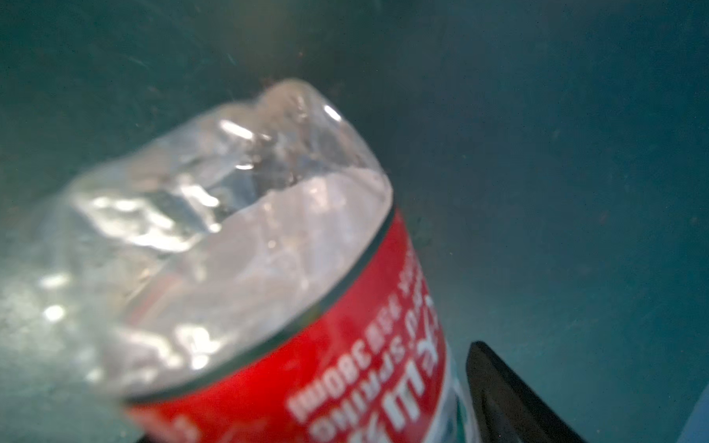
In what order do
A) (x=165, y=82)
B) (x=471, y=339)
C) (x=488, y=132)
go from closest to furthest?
(x=165, y=82)
(x=488, y=132)
(x=471, y=339)

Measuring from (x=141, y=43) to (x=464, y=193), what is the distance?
118mm

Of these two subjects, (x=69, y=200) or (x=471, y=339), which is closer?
(x=69, y=200)

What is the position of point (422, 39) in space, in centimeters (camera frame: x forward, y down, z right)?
(8.9, -5.8, 2.3)

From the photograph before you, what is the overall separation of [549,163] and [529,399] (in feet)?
0.285

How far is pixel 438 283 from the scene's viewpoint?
4.60 inches

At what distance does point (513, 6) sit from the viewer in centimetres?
9.3

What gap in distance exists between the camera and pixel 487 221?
0.374ft

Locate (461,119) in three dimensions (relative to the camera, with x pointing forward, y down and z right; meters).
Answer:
(0.100, -0.036, 0.040)

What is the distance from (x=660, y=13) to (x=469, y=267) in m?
0.122

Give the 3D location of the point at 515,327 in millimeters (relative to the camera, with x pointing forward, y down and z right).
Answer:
(133, 48, 79)

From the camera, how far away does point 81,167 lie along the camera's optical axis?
0.078 meters

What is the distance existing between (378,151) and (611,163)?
0.108 metres

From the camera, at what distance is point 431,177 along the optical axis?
103 mm

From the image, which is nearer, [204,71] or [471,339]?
[204,71]

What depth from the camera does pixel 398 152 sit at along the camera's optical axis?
98mm

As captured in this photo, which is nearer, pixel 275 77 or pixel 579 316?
pixel 275 77

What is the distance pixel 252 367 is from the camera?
84 millimetres

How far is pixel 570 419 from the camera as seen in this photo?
161mm

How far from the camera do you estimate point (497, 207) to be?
11.3 centimetres

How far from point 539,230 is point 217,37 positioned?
0.468 feet

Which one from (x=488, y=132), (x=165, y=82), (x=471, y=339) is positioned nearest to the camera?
(x=165, y=82)
